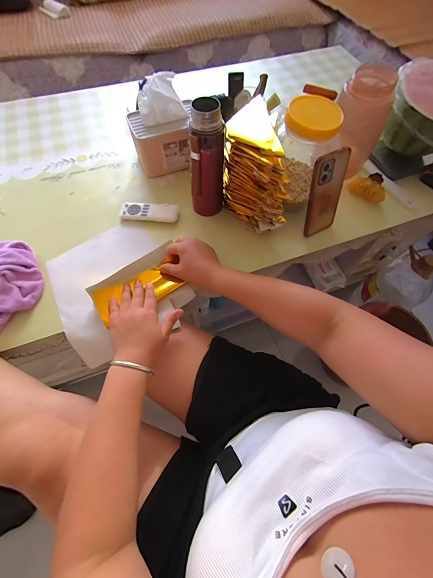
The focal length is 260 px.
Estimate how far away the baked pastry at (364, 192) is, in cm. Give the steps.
Opposite edges: (348, 181), (384, 199)
Physical span across the view ≈ 9.2 cm
Span in pixels = sqrt((384 - 348)^2 + (199 - 181)^2) = 40 px
Distance from the camera = focal length * physical span / span in pixels = 260 * 9.2 / 40 = 59.8 cm
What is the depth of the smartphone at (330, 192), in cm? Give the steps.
Opposite edges: (334, 151), (313, 235)
Physical span across the view ≈ 16.6 cm
Span in pixels = sqrt((334 - 313)^2 + (235 - 151)^2) = 87 px
Distance from the camera = focal length * physical span / span in pixels = 260 * 16.6 / 87 = 49.6 cm
